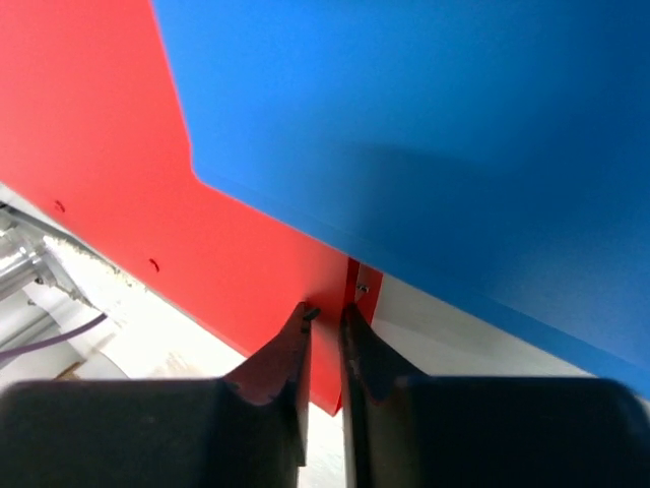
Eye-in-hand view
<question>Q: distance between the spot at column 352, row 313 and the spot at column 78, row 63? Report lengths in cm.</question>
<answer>14.1</answer>
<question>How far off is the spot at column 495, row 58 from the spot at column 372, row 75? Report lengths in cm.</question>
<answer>2.5</answer>
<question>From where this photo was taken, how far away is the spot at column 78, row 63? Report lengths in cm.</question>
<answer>15.2</answer>
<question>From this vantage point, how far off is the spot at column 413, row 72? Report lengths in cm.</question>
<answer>7.9</answer>
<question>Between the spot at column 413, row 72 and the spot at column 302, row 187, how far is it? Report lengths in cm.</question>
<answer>4.7</answer>
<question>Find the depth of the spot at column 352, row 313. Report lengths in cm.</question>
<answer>12.5</answer>
